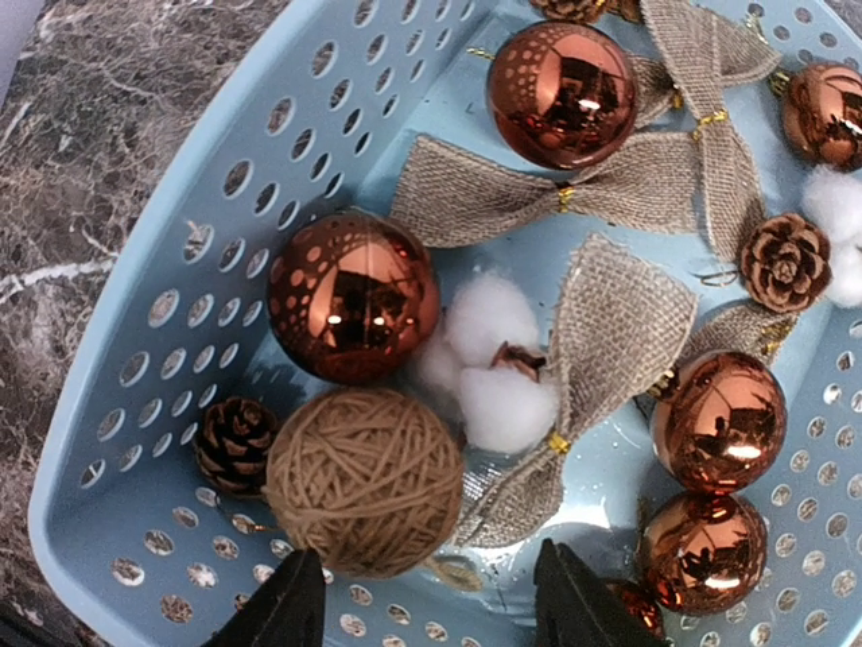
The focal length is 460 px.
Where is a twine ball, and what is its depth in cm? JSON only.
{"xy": [365, 477], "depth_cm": 10.3}
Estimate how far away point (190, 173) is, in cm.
7.8
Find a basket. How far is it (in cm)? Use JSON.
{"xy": [190, 310], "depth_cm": 10.3}
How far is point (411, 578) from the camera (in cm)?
14.8
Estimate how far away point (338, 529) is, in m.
0.10
